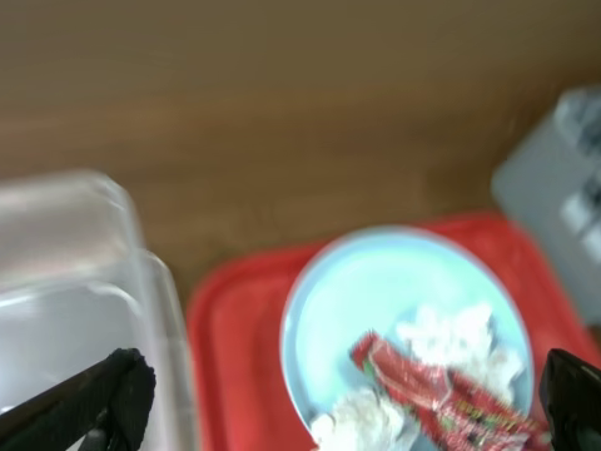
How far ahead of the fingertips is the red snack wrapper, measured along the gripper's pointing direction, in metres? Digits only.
0.109
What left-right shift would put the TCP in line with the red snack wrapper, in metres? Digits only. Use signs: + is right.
0.078
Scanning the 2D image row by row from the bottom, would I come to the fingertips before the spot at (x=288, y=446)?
no
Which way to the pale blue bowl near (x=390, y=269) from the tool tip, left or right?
right
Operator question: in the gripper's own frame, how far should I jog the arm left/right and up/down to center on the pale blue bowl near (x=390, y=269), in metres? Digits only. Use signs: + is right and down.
0.035, 0.107
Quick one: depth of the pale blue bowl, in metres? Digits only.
0.334
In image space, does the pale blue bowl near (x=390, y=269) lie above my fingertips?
yes
